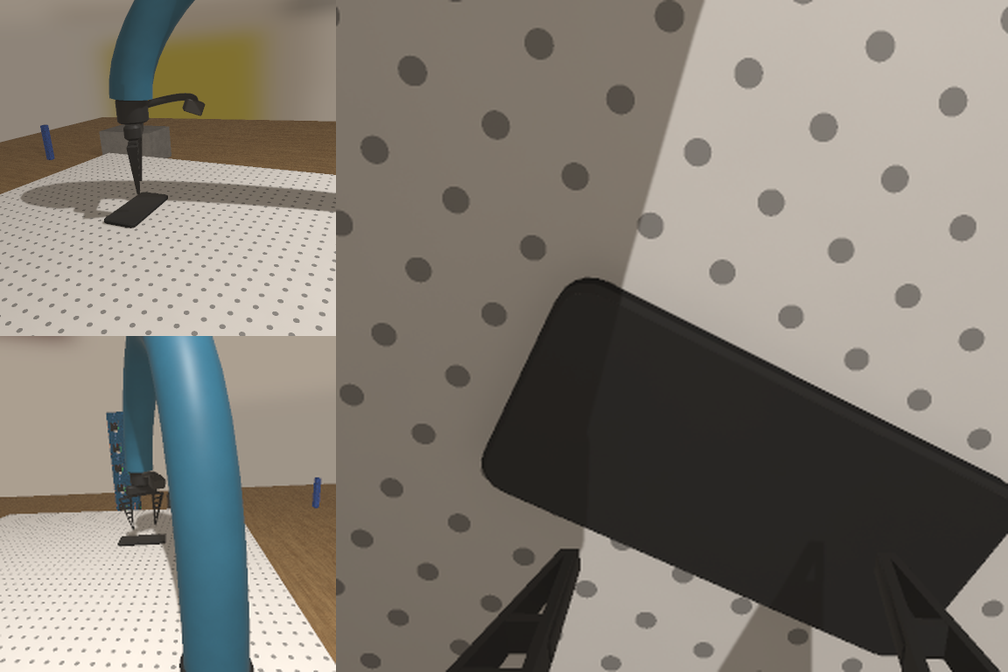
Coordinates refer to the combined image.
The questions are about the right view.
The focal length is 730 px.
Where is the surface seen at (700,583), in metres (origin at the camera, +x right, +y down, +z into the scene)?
(0.009, 0.078, 0.228)

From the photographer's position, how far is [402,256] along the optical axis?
196 mm

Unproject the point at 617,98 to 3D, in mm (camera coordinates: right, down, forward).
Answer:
(-13, -57, 176)

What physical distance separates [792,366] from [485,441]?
0.09m

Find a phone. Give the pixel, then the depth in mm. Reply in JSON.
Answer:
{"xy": [736, 467], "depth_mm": 202}

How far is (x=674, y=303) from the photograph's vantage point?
19.5 cm

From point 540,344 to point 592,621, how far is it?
0.10m

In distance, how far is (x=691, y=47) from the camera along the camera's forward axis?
17.1cm

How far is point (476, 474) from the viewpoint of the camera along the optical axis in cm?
22.0

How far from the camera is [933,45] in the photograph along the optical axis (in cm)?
16.5

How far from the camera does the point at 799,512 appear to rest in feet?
0.68

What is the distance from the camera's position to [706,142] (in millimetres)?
178

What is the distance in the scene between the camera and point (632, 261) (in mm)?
191
